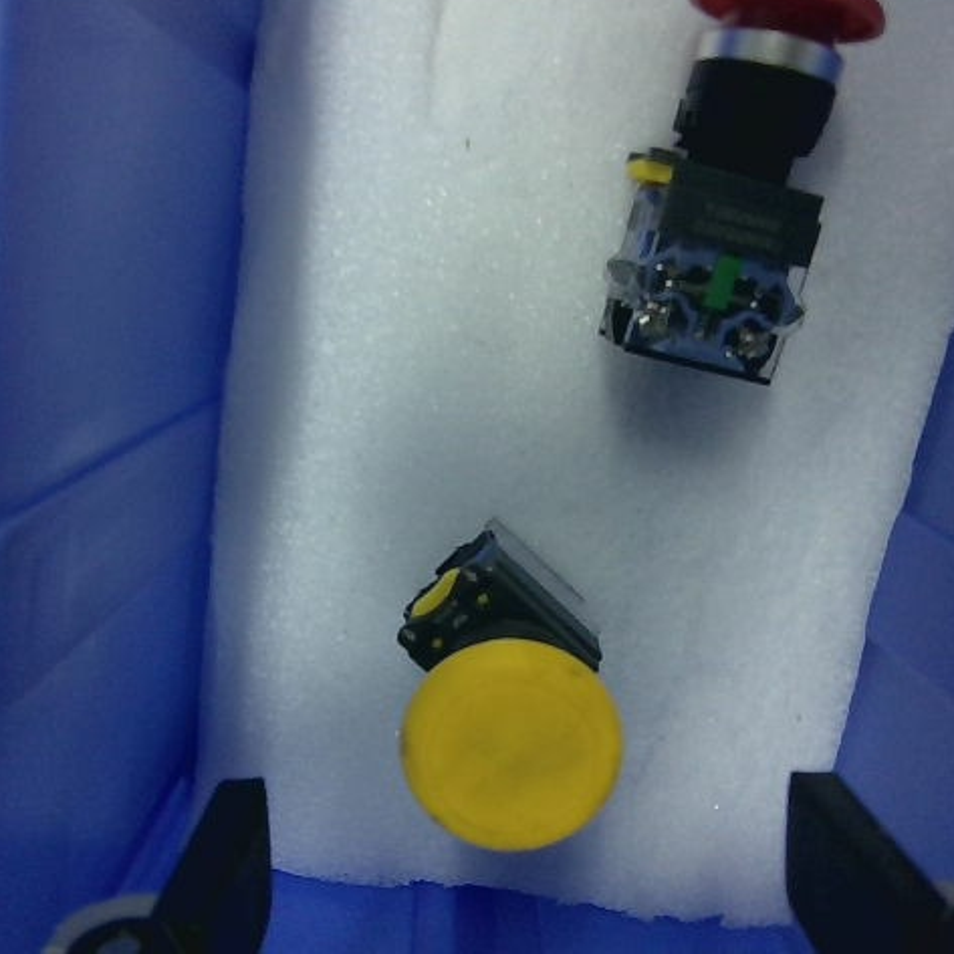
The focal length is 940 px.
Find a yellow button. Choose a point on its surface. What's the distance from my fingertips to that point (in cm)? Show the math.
Where the fingertips would meet: pixel (521, 808), depth ≈ 16.0 cm
Yellow button: pixel (513, 731), depth ≈ 15.9 cm
Ahead = object depth - fingertip depth = 15.9 - 16.0 = -0.1 cm
Right of the fingertips ≈ -0.2 cm
Down from the fingertips ≈ -1.4 cm
Distance = √(ahead² + right² + down²) = √((-0.1)² + (-0.2)² + (-1.4)²) = 1.4 cm
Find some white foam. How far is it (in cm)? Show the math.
Pixel: (428, 388)
Opposite edges: (228, 397), (909, 458)
Apparent size = √((909 - 228)² + (458 - 397)²) = 684 px
True size ≈ 16.6 cm
Distance from the camera = focal length · true size / apparent size = 940 · 16.6 / 684 = 22.8 cm
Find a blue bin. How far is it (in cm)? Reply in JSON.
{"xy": [77, 115], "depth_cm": 13.6}
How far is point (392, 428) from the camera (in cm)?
22.5
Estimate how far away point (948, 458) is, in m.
0.22
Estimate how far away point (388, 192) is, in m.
0.21
